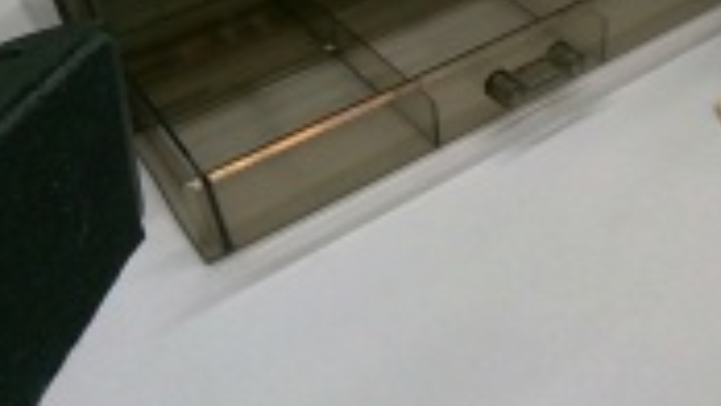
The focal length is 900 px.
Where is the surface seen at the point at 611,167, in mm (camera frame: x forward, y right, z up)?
(271, 77, 11)

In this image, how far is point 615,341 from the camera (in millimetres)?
223

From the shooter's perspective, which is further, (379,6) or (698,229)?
(379,6)

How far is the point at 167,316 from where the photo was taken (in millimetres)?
256

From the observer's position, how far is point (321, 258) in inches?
10.36

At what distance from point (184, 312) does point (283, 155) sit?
1.96 inches

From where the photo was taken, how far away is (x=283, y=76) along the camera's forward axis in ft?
1.08

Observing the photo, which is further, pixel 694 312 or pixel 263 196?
pixel 263 196

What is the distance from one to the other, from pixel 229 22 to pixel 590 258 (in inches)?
6.16

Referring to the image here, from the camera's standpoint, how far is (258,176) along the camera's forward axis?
0.26m

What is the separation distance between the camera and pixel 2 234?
0.249ft

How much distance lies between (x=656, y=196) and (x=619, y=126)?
0.117ft

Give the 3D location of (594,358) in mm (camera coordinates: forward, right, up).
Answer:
(220, 58, -38)

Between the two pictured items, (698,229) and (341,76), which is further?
(341,76)

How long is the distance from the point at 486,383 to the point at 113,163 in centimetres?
14.7

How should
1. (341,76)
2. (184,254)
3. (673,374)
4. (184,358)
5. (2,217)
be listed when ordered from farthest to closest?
1. (341,76)
2. (184,254)
3. (184,358)
4. (673,374)
5. (2,217)

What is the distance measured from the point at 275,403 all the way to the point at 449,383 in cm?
4.2

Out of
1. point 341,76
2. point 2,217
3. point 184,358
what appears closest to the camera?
point 2,217

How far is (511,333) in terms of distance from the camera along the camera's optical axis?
23.0cm

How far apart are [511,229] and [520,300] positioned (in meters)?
0.03

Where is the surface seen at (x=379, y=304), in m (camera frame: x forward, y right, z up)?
(0.246, 0.006, -0.026)

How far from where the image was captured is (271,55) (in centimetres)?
33.2

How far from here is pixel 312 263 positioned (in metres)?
0.26
